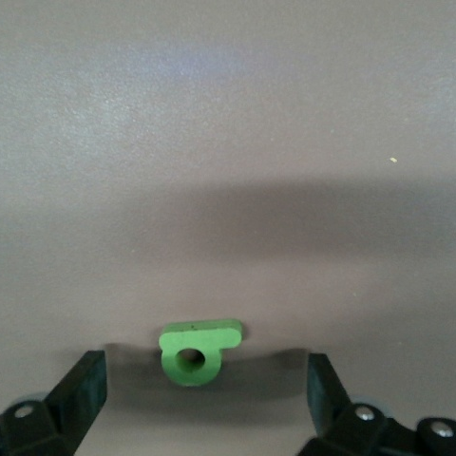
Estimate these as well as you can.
(1) Lateral shift needed to align the end effector with the green letter at (196,349)? Roughly is fine.
Solution: left by 5 millimetres
(2) Self-check: in my camera frame, up or down to aim at the green letter at (196,349)?
Solution: up
(3) What's the range from the camera to the green letter at (196,349)? Roughly is fine.
Solution: 152 millimetres
